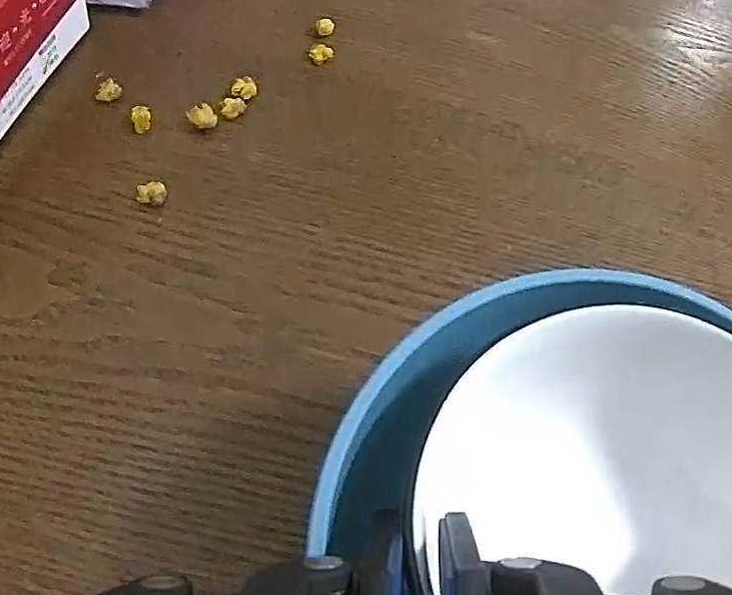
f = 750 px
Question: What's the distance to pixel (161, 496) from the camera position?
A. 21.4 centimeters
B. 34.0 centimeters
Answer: A

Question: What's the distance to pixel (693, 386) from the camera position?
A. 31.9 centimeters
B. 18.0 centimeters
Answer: B

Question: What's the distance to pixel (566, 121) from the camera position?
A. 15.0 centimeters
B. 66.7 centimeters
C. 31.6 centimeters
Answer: C

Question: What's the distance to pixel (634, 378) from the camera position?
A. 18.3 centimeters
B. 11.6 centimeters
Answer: A

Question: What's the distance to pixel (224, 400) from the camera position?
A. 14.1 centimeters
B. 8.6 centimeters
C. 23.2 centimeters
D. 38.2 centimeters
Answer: C

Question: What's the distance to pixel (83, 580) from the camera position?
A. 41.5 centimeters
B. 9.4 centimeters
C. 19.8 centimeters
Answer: C

